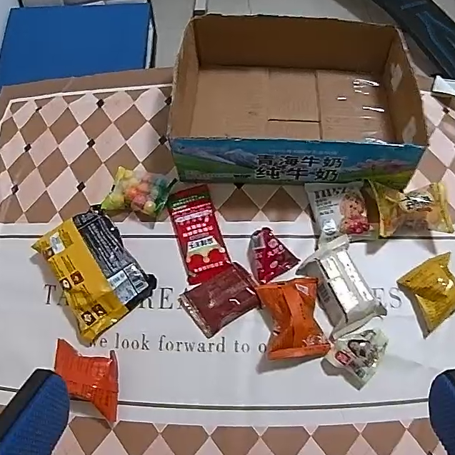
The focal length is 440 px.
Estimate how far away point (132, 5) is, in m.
1.099
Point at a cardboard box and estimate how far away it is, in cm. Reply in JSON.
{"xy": [273, 98], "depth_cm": 68.4}
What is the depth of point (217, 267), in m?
0.564
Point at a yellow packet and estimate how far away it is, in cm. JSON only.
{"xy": [432, 285], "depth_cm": 52.6}
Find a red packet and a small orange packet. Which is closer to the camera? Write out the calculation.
Red packet: at (198, 236), depth ~ 58.3 cm
Small orange packet: at (289, 301), depth ~ 50.8 cm
Compare the depths: 50.8 < 58.3
Closer to the camera: small orange packet
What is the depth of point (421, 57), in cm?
177.1
